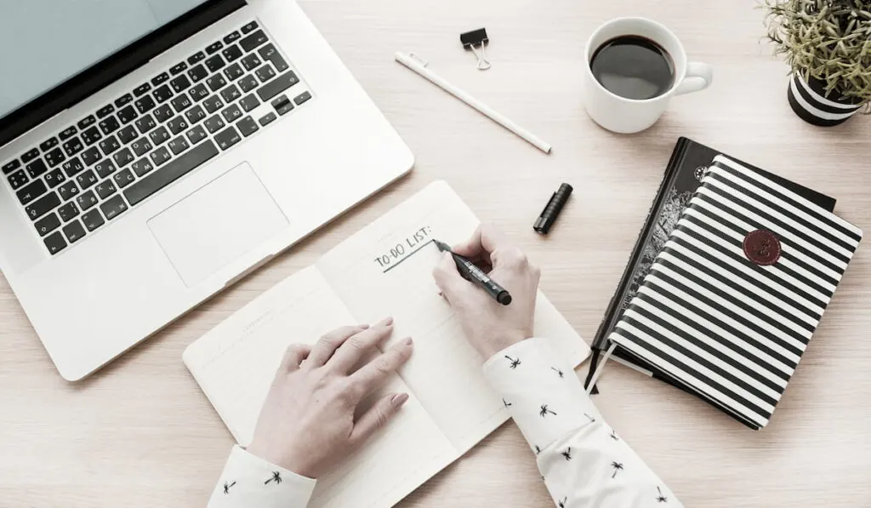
How far back from the lens is the striped notebook at (737, 292) in mm? -> Roughly 800 mm
What depth does the camera see the surface at (87, 298) at in mm? -> Roughly 826 mm
Need depth of the surface at (564, 219) from the camera. Answer in mm. -> Roughly 854 mm
From the camera, how far is the white coffee mug at (635, 108) in mm? -> Roughly 825 mm
How long would a straight line from the striped notebook at (737, 292) to the notebook page at (424, 313) be in mm? -> Roughly 264 mm
Give an estimate of the distance between the white pencil at (469, 99) and the white coffee mug at (635, 108). Answer in mm. -> Roughly 153 mm
